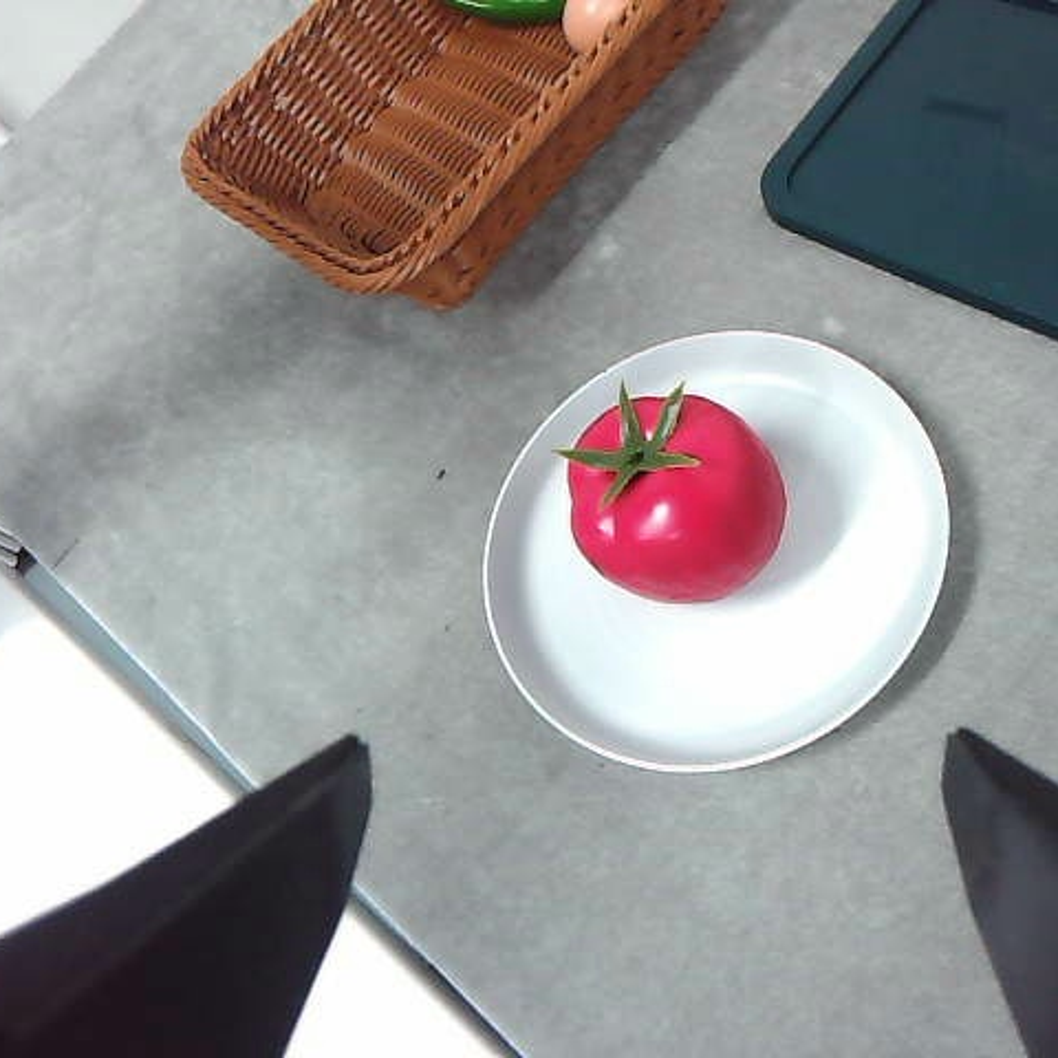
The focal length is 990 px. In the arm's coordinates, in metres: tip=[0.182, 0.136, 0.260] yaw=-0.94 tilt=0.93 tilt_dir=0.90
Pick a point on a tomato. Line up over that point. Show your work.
Tomato: pixel (675, 499)
Spot straight below the gripper: (902, 968)
Gap right in the picture ≈ -0.052 m
Gap up in the picture ≈ 0.141 m
Picture right, in the arm's axes = (cos(yaw), sin(yaw)) = (cos(-0.94), sin(-0.94)) = (0.590, -0.808)
Picture up, in the arm's axes = (-sin(yaw), cos(yaw)) = (0.808, 0.590)
Move = gap right × picture right + gap up × picture up = -0.052 × (0.590, -0.808) + 0.141 × (0.808, 0.590) = (0.083, 0.125) m
New position = tip + move = (0.182, 0.136) + (0.083, 0.125) = (0.265, 0.261) m
Distance to move = √(0.083² + 0.125²) = 0.150 m
Lined up to begin with (within 0.02 m)? 0.150 ≥ 0.02, so no
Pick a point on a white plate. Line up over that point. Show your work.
White plate: pixel (816, 640)
Spot straight below the gripper: (902, 968)
Gap right in the picture ≈ -0.017 m
Gap up in the picture ≈ 0.110 m
Picture right, in the arm's axes = (cos(yaw), sin(yaw)) = (cos(-0.94), sin(-0.94)) = (0.590, -0.808)
Picture up, in the arm's axes = (-sin(yaw), cos(yaw)) = (0.808, 0.590)
Move = gap right × picture right + gap up × picture up = -0.017 × (0.590, -0.808) + 0.110 × (0.808, 0.590) = (0.079, 0.079) m
New position = tip + move = (0.182, 0.136) + (0.079, 0.079) = (0.261, 0.215) m
Distance to move = √(0.079² + 0.079²) = 0.112 m
Lined up to begin with (within 0.02 m)? 0.112 ≥ 0.02, so no
